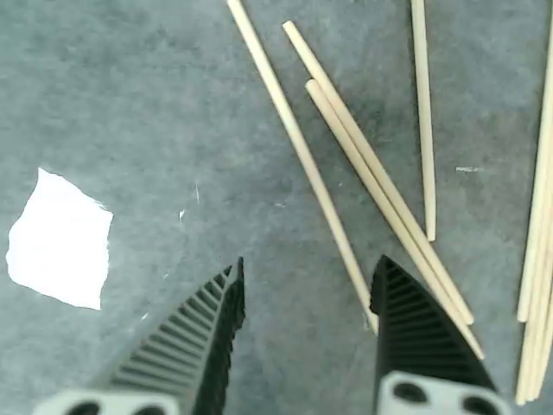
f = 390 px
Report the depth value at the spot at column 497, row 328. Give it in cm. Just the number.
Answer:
23.6
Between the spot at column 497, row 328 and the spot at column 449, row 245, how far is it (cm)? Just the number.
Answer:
6.4
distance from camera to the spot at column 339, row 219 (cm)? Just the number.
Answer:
20.8
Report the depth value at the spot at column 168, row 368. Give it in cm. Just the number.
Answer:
8.2
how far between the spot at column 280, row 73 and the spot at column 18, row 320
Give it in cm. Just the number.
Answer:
18.1
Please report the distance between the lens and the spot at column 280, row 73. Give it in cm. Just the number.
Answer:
18.9
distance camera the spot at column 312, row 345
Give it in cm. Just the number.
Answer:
22.3
